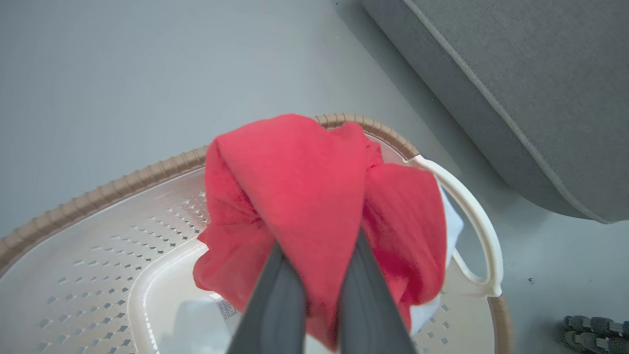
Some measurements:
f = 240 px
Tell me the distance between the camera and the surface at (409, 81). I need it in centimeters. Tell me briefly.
45.2 cm from the camera.
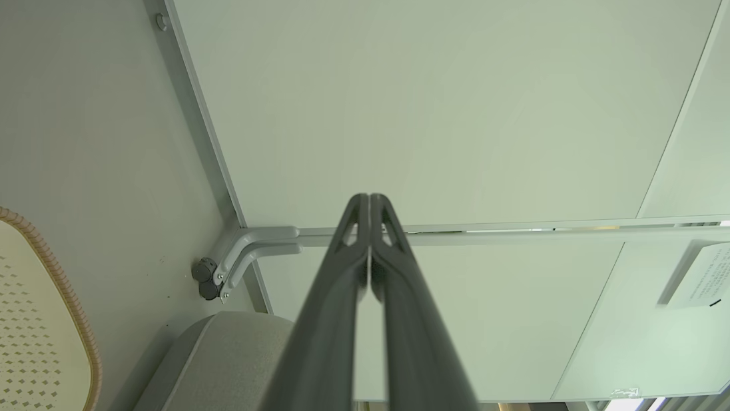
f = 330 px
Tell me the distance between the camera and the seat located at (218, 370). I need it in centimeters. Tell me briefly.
62.1 cm from the camera.
